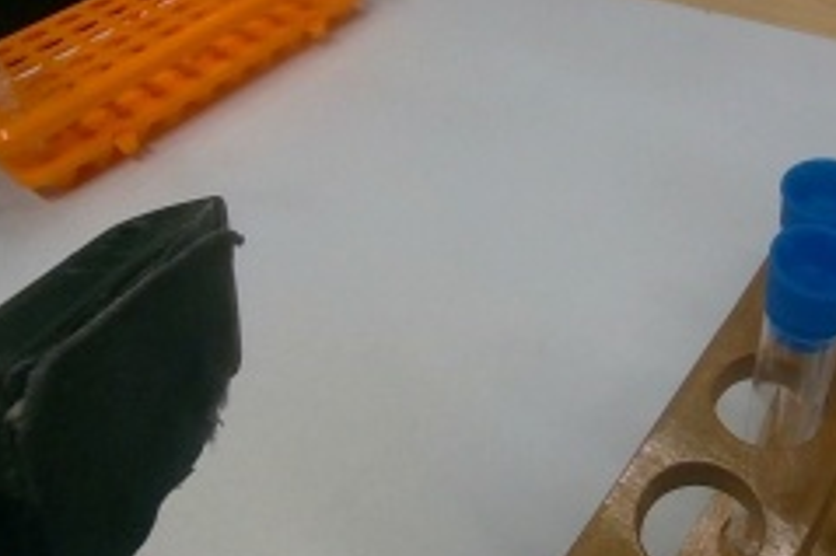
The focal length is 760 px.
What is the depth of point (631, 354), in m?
0.269
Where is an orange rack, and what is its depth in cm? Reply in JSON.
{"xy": [117, 68], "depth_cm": 40.8}
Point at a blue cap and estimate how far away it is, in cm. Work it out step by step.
Pixel: (820, 260)
Edges: (780, 341), (835, 232)
Apparent size = √((835 − 780)² + (341 − 232)²) = 122 px
Physical size ≈ 2.1 cm
Distance from the camera = focal length × physical size / apparent size = 760 × 2.1 / 122 = 13.1 cm
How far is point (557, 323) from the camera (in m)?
0.286
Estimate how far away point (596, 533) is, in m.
0.139
